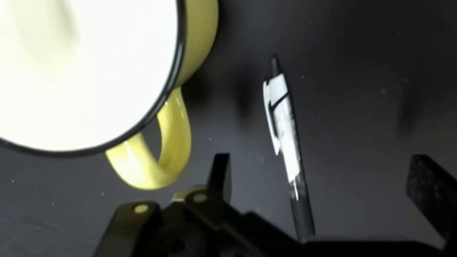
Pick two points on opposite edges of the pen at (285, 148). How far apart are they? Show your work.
True size ≈ 1.6 cm
Edges: (274, 151), (299, 146)
Apparent size = √((299 - 274)² + (151 - 146)²) = 25 px
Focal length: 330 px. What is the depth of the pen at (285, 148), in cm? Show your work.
Depth = focal length · true size / apparent size = 330 · 1.6 / 25 = 21.1 cm
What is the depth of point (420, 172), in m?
0.15
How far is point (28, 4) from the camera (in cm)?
10.5
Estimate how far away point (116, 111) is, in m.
0.11
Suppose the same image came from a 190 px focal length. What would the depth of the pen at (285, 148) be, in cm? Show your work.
Depth = focal length · true size / apparent size = 190 · 1.6 / 25 = 12.2 cm
